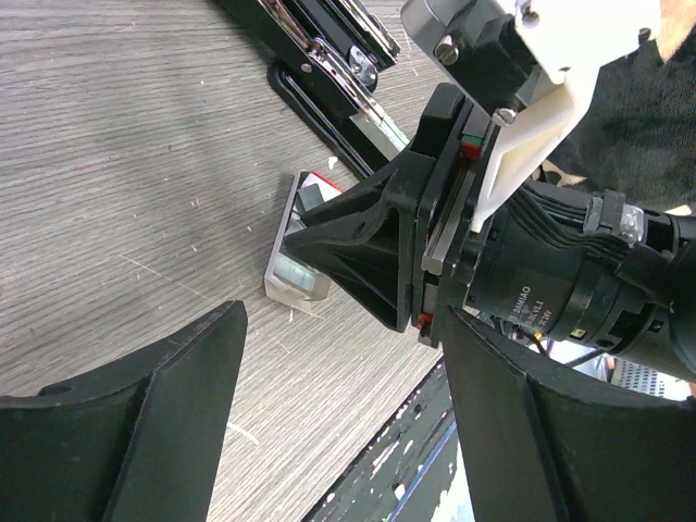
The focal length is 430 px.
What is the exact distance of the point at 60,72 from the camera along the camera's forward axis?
0.17 m

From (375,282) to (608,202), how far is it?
0.10m

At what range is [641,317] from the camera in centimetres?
14.0

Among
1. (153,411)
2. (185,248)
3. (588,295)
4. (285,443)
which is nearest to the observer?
(153,411)

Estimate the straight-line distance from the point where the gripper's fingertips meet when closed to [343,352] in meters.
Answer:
0.14

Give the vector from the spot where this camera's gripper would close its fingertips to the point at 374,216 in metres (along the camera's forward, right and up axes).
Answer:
(0.007, 0.012, 0.034)

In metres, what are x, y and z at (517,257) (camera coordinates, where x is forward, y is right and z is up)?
(0.148, 0.058, 0.002)

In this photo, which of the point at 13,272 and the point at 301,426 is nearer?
the point at 13,272

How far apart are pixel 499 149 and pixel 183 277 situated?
0.513 ft

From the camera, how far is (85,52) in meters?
0.18

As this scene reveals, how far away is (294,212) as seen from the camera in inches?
9.85

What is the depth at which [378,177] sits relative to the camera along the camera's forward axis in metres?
0.19

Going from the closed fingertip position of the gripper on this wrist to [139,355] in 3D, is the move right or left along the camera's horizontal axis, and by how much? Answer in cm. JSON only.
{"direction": "left", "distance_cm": 4.4}

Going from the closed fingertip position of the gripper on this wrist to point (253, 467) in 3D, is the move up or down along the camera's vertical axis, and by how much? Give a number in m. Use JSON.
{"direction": "down", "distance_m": 0.094}

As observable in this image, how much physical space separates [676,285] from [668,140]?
1.372 ft

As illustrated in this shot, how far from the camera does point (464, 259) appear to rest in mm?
131

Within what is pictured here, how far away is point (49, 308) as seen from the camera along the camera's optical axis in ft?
0.54

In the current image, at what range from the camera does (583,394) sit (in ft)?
0.23

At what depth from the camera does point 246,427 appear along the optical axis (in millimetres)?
228

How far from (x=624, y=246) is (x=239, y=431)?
19.6 cm

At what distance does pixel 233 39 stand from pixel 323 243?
0.13 metres

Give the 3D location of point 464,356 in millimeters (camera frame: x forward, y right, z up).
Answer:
(118, 32, -26)

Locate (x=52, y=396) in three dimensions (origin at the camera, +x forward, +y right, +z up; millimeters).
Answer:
(65, -45, -21)

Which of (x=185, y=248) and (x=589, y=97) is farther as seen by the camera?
(x=185, y=248)

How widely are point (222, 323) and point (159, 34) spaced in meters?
0.16

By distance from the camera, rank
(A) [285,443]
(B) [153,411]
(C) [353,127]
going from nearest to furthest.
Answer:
(B) [153,411]
(A) [285,443]
(C) [353,127]

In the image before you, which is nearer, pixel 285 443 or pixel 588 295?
pixel 588 295
